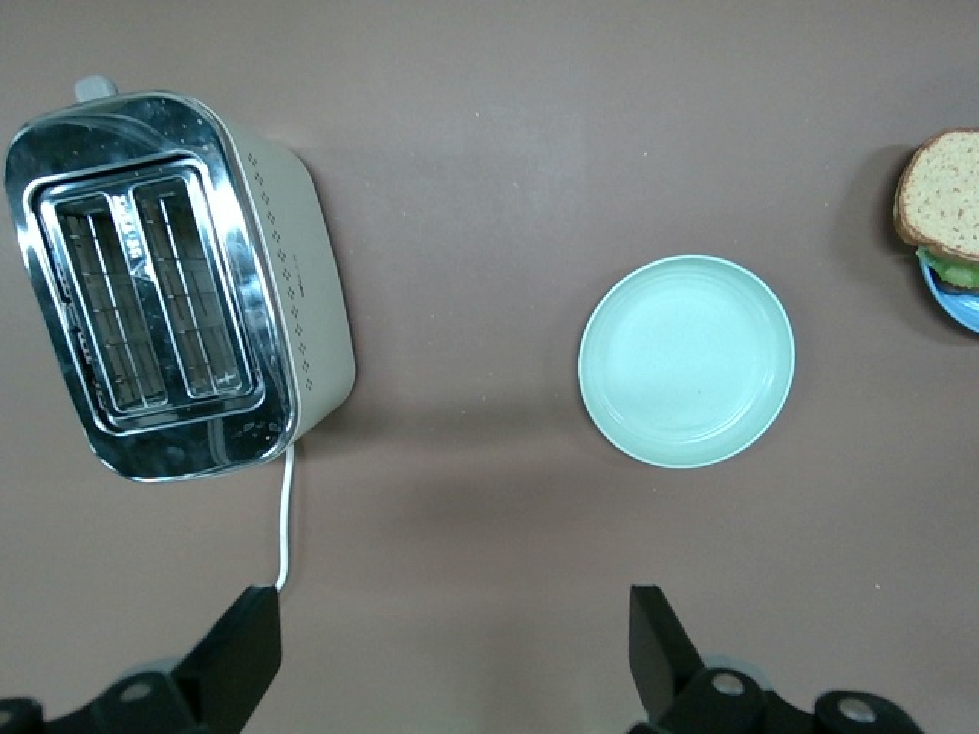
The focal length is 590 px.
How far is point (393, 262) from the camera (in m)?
0.557
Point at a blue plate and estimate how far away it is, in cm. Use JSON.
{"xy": [689, 344], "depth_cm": 56.1}
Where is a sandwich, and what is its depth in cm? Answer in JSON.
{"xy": [936, 202], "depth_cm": 49.9}
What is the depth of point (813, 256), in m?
0.551
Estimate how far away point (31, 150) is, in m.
0.365
